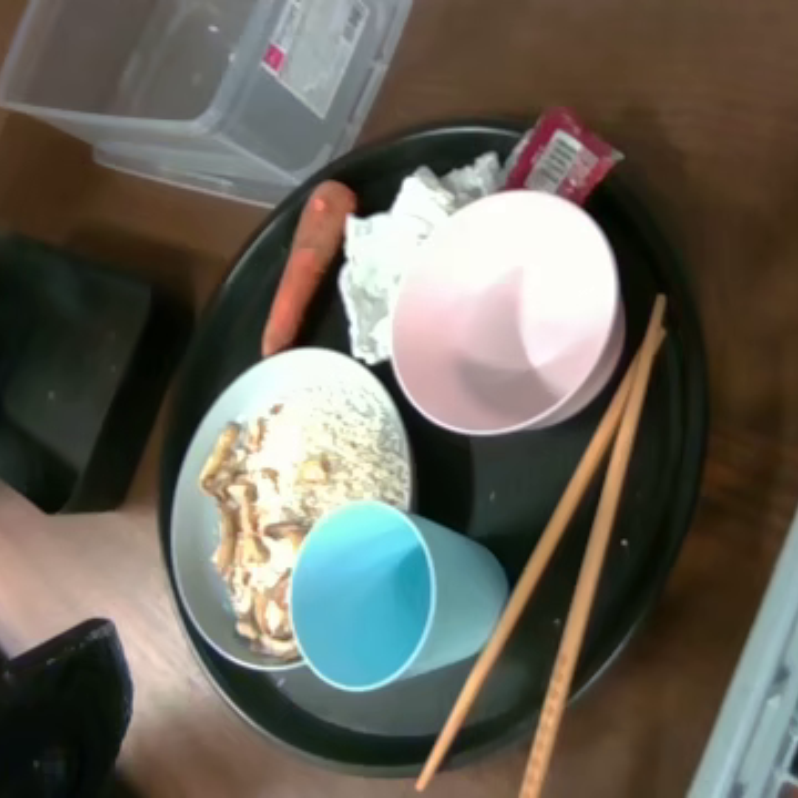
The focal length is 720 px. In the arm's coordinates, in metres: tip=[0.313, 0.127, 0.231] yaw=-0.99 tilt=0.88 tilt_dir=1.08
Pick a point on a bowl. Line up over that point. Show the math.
Bowl: pixel (506, 311)
Where the gripper would land: (760, 639)
Gap right in the picture: about -0.109 m
Gap up in the picture: about 0.167 m
Picture right, in the arm's axes = (cos(yaw), sin(yaw)) = (cos(-0.99), sin(-0.99)) = (0.549, -0.836)
Picture up, in the arm's axes = (-sin(yaw), cos(yaw)) = (0.836, 0.549)
Move = gap right * picture right + gap up * picture up = -0.109 * (0.549, -0.836) + 0.167 * (0.836, 0.549) = (0.080, 0.183) m
New position = tip + move = (0.313, 0.127) + (0.080, 0.183) = (0.393, 0.310) m
Distance to move = sqrt(0.080^2 + 0.183^2) = 0.200 m
Already lined up (within 0.02 m)? 0.200 >= 0.02, so no
